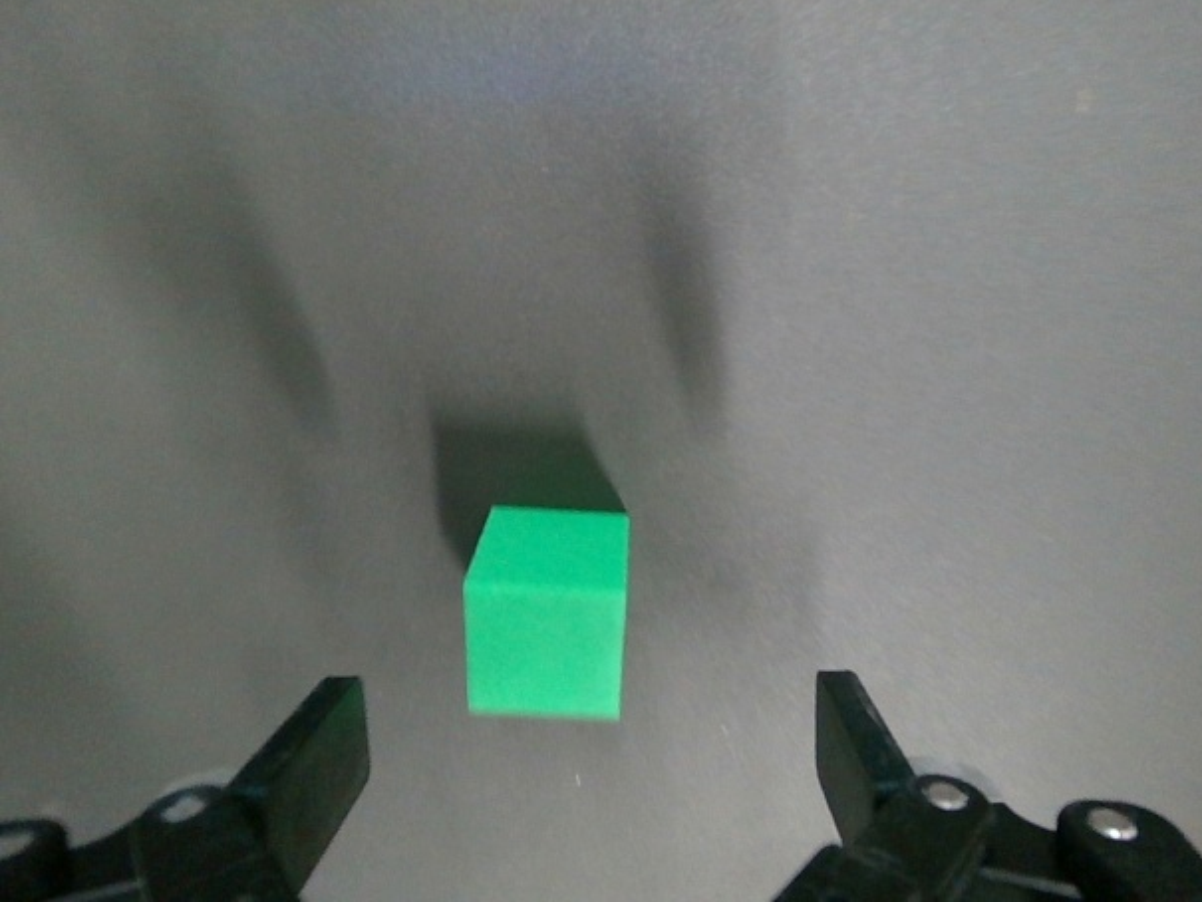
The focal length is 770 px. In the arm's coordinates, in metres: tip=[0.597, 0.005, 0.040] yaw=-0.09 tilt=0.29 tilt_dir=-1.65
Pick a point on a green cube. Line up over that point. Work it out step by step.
Green cube: at (545, 612)
Going straight down, the gripper lands at: (595, 695)
Error right in the picture ≈ -0.010 m
Error up in the picture ≈ 0.021 m
Picture right, in the arm's axes = (cos(yaw), sin(yaw)) = (cos(-0.09), sin(-0.09)) = (0.996, -0.090)
Picture up, in the arm's axes = (-sin(yaw), cos(yaw)) = (0.090, 0.996)
Move = error right × picture right + error up × picture up = -0.010 × (0.996, -0.090) + 0.021 × (0.090, 0.996) = (-0.008, 0.022) m
Goal = tip + move = (0.597, 0.005) + (-0.008, 0.022) = (0.589, 0.027) m
Length of the move = √((-0.008)² + 0.022²) = 0.023 m
Already lined up (within 0.02 m)? 0.023 ≥ 0.02, so no
